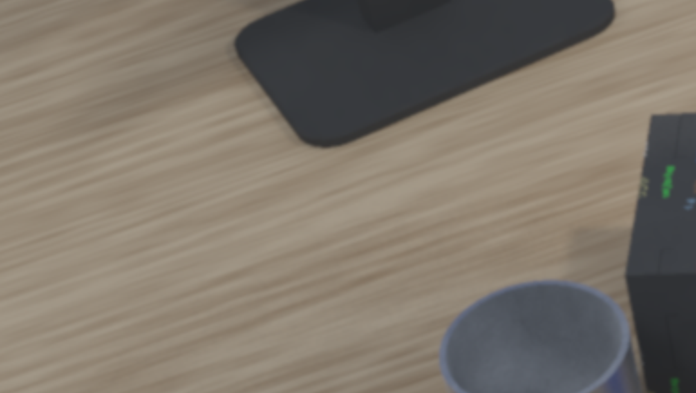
In this image, the depth of point <490, 22> is roughly 119 cm.
In this image, point <226, 2> is behind point <563, 201> by roughly 27 cm.
Point <320, 207> has a depth from the camera of 109 cm.
